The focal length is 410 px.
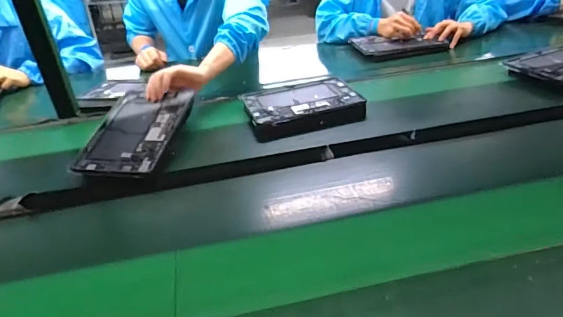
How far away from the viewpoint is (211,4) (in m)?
1.218

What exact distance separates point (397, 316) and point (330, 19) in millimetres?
1101

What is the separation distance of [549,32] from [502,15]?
207 mm

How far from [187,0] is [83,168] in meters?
0.708

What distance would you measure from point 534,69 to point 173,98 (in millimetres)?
857

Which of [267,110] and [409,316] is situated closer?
[409,316]

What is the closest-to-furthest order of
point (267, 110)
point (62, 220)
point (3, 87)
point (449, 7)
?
point (62, 220), point (267, 110), point (3, 87), point (449, 7)

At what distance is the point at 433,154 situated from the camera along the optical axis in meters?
0.757

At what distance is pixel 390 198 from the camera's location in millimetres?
658

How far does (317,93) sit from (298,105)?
0.081 metres

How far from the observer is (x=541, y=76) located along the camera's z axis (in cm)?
96.4

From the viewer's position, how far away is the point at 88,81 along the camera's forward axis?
1.297 m

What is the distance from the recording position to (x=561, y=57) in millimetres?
1031

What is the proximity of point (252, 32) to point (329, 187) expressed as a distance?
1.666 ft

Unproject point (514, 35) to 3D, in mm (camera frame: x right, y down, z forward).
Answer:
(790, -419, 1390)

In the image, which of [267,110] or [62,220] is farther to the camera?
[267,110]

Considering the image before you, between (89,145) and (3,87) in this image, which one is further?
(3,87)

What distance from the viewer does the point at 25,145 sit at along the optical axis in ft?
3.450

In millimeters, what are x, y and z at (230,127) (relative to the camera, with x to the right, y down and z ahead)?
(-115, -70, 930)

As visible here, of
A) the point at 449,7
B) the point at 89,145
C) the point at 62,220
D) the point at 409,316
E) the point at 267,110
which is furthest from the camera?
the point at 449,7

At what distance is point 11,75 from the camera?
45.60 inches

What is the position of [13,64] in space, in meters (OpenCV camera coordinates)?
(-0.835, -0.294, 1.277)

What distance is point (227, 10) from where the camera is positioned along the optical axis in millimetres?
1104
